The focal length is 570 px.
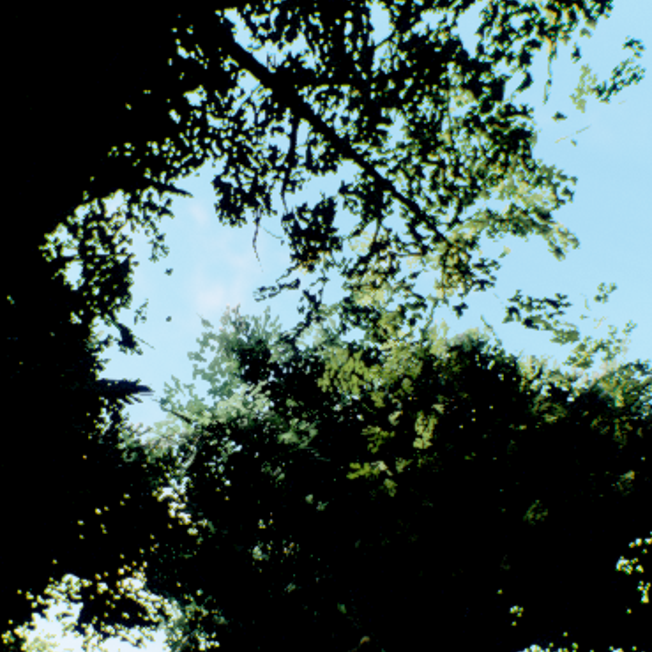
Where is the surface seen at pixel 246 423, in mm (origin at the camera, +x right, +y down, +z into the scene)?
(-4404, 5315, 29890)

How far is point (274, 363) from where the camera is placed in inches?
1282

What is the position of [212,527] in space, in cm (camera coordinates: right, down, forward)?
(-669, 1183, 3139)

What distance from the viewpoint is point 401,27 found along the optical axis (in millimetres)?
5871

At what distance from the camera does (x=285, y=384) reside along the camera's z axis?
3163 centimetres

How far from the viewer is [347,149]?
8736mm

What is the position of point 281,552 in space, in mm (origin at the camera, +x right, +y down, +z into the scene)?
(-2139, 10715, 25522)

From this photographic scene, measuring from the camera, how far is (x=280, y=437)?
27.4 meters

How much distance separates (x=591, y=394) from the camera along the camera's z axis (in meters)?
32.8

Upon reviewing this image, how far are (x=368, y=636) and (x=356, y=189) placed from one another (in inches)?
946

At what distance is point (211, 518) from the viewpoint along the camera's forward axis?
28.6 metres

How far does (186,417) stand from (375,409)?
998 cm

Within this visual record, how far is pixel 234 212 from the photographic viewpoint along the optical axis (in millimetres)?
8271

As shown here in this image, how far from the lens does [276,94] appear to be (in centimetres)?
734
